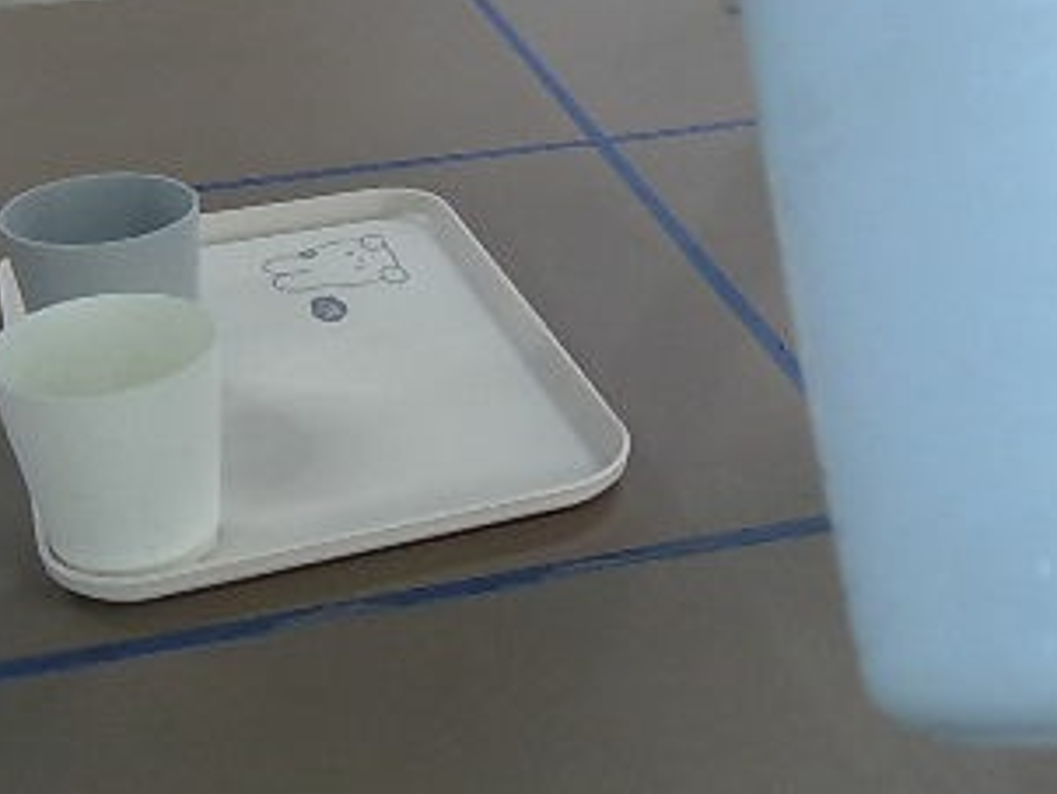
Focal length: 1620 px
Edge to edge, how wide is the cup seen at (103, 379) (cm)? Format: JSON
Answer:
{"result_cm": 6.9}
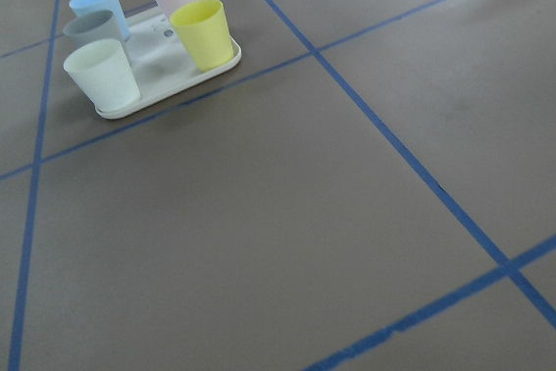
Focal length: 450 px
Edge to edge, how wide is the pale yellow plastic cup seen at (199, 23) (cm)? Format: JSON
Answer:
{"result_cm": 6.6}
